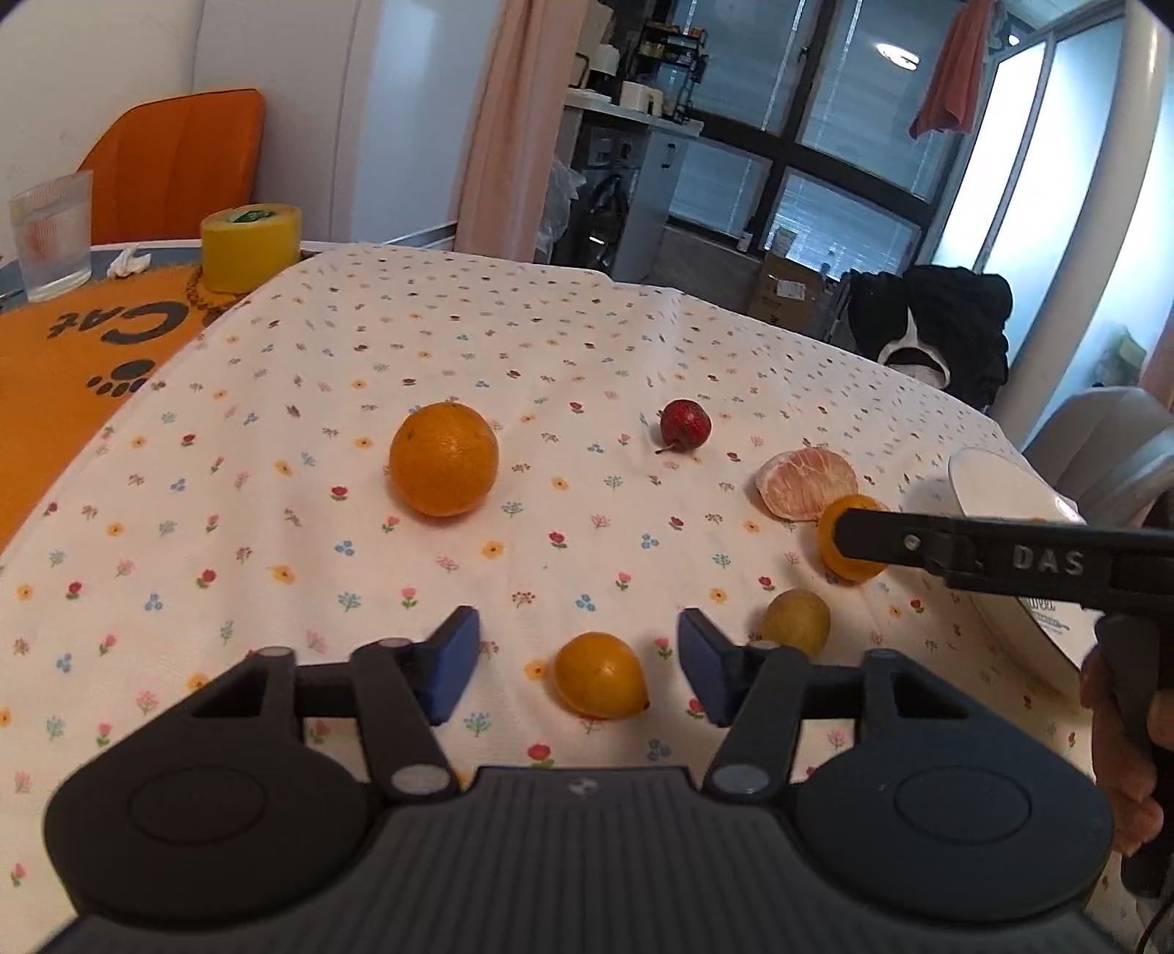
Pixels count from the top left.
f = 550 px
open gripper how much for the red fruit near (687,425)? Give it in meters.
0.025 meters.
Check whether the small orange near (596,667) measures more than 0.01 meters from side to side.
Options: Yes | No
Yes
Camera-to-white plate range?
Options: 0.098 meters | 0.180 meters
0.180 meters
